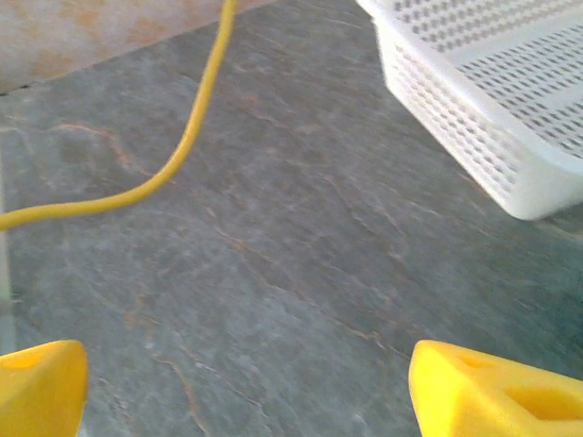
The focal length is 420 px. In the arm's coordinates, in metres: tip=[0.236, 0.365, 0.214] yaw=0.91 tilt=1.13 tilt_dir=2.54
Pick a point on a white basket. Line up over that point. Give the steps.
White basket: pixel (456, 90)
Spot straight below the gripper: below the image
Error right in the image ≈ 0.126 m
Error up in the image ≈ 0.195 m
Image right, in the arm's axes = (cos(yaw), sin(yaw)) = (cos(0.91), sin(0.91)) = (0.614, 0.790)
Image up, in the arm's axes = (-sin(yaw), cos(yaw)) = (-0.790, 0.614)
Move = error right × image right + error up × image up = 0.126 × (0.614, 0.790) + 0.195 × (-0.790, 0.614) = (-0.077, 0.219) m
New position = tip + move = (0.236, 0.365) + (-0.077, 0.219) = (0.159, 0.584) m
Length of the move = √((-0.077)² + 0.219²) = 0.232 m
Lined up already (within 0.02 m)? 0.232 ≥ 0.02, so no
